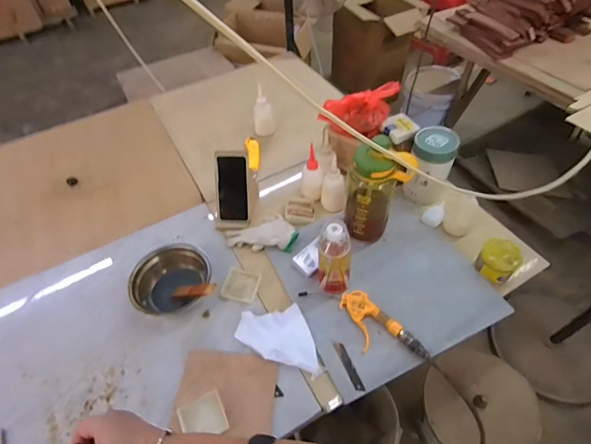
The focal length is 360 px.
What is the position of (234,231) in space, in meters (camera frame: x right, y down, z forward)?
(-0.154, 0.024, 0.921)

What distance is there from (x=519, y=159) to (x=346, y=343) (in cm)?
165.9

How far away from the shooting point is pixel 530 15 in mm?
1442

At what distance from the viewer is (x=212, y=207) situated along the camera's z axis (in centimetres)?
98.8

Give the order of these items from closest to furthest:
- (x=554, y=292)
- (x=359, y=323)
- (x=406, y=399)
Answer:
(x=359, y=323) < (x=406, y=399) < (x=554, y=292)

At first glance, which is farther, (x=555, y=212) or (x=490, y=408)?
(x=555, y=212)

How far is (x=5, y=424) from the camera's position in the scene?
0.68 meters

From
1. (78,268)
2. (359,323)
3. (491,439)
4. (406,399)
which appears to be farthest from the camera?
(406,399)

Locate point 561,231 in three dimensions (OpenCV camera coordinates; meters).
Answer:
(1.142, 0.039, 1.567)

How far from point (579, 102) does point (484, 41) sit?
1.628 feet

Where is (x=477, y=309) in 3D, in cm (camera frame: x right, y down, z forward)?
(38.1, 18.2, 76.1)

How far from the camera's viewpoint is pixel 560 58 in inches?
60.25

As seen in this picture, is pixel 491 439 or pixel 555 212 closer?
pixel 491 439

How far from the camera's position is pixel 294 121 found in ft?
4.08

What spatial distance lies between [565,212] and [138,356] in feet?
5.85

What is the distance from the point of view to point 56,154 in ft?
3.67

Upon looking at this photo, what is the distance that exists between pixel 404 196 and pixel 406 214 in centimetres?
11.2

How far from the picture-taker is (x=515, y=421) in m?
1.01

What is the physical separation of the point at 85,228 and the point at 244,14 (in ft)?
6.20

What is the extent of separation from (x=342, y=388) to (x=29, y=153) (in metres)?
1.15

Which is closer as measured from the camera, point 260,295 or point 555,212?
point 260,295

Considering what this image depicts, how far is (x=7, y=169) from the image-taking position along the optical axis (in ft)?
3.64

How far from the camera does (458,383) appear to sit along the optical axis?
1.15 meters
